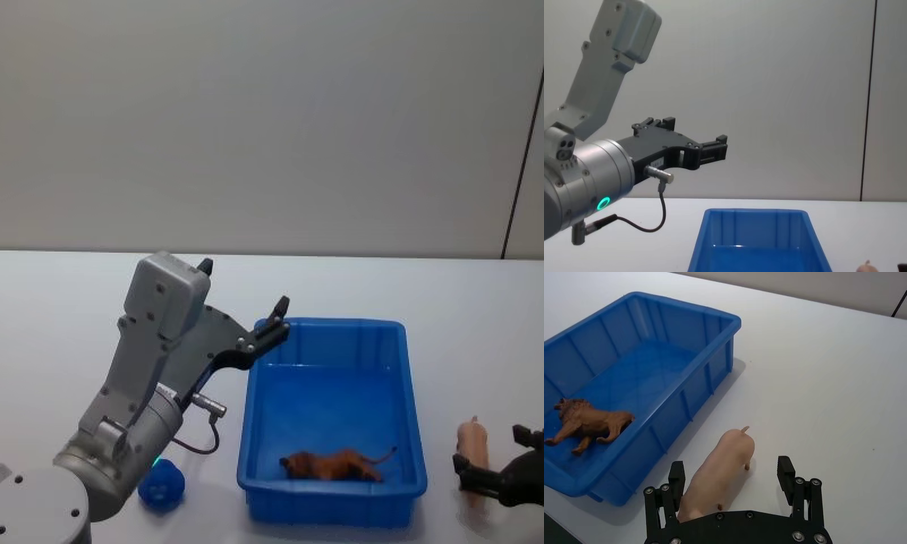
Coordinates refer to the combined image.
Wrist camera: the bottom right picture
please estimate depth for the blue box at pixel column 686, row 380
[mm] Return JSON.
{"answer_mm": 205}
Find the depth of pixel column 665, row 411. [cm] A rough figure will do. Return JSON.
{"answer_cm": 20}
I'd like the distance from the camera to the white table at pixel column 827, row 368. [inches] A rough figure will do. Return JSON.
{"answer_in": 12}
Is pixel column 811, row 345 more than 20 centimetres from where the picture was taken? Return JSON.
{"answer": true}
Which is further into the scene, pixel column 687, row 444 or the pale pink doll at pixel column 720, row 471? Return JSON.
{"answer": "pixel column 687, row 444"}
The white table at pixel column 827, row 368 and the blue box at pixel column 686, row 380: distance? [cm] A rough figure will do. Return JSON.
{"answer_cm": 21}
